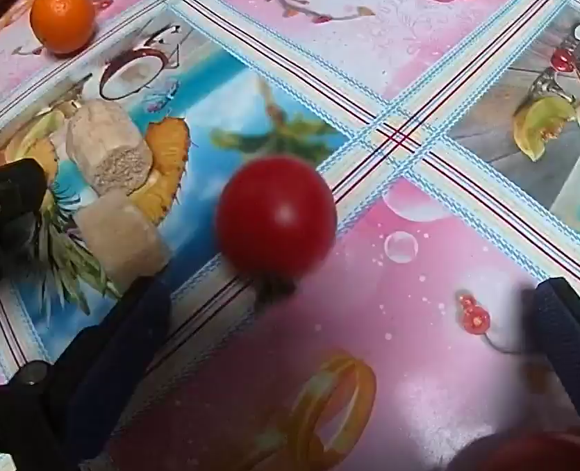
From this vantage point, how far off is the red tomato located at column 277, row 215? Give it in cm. 9.9 cm
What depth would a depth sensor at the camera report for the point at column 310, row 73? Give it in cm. 15.1 cm
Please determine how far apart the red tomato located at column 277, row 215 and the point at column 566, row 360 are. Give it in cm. 7.7 cm
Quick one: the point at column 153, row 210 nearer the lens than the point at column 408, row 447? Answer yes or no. no
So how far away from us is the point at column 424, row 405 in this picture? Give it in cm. 9.8 cm
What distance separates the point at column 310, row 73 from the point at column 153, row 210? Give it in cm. 7.6 cm
